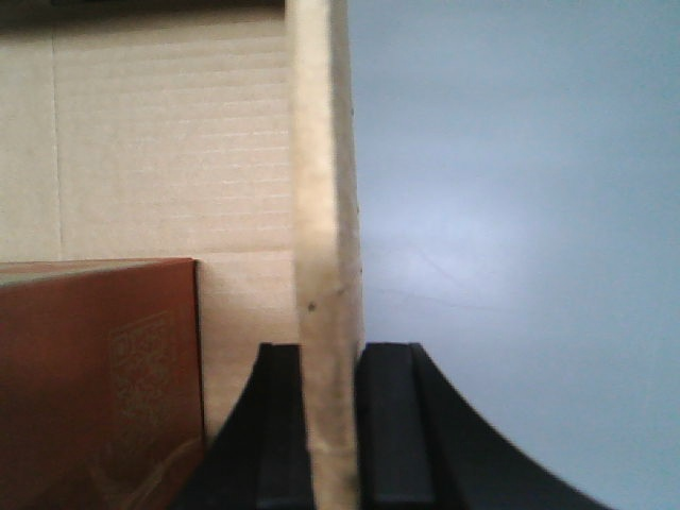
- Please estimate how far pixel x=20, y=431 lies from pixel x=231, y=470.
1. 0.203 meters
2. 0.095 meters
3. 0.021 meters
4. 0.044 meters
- 2
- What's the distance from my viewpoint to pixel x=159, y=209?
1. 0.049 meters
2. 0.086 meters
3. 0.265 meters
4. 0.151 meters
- 3
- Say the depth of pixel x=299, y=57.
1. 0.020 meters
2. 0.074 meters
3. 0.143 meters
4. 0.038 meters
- 2
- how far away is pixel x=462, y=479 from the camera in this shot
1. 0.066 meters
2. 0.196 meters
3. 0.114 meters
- 1
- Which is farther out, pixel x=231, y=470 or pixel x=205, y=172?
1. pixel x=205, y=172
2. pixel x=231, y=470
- 1
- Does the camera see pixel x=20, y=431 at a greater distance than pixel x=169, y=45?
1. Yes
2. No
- 2
